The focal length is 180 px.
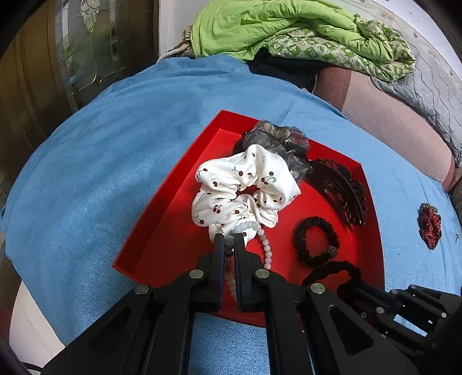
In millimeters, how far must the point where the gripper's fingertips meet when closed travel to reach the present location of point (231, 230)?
7

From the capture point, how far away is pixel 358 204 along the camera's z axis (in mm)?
167

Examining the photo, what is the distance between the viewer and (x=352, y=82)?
0.384m

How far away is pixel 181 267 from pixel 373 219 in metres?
0.217

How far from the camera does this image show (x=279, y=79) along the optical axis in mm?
459

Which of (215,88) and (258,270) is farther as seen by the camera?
(215,88)

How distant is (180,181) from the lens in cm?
18.0

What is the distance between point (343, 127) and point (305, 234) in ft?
1.202

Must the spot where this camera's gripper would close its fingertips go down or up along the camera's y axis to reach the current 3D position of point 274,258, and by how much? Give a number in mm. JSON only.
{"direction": "down", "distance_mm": 25}

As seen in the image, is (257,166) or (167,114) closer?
(257,166)

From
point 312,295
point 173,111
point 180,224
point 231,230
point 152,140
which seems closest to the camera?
point 312,295

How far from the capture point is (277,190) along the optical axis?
0.412 feet

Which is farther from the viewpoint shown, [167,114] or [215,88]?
[215,88]

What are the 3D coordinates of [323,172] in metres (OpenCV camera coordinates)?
(0.115, -0.025, 0.195)

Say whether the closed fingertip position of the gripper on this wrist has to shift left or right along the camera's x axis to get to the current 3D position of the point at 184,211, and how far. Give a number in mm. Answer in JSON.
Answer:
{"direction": "left", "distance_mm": 44}

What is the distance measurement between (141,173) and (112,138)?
10.8 cm

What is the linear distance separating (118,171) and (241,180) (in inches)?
6.27

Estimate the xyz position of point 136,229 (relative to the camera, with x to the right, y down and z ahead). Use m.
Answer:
(-0.070, 0.028, 0.119)

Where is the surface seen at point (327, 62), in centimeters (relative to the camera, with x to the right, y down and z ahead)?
(31.5, -42.4, 39.2)

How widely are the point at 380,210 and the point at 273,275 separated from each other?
0.269 meters

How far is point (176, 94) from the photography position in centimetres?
32.2

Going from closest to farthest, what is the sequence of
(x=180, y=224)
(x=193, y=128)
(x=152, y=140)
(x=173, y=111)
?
(x=180, y=224) < (x=152, y=140) < (x=193, y=128) < (x=173, y=111)

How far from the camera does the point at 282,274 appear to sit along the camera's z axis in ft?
0.465

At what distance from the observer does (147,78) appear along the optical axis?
0.368 meters

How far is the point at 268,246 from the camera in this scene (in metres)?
0.150

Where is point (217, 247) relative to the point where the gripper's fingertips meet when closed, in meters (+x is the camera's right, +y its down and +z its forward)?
(-0.007, -0.002, -0.029)

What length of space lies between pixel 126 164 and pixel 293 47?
1.906ft
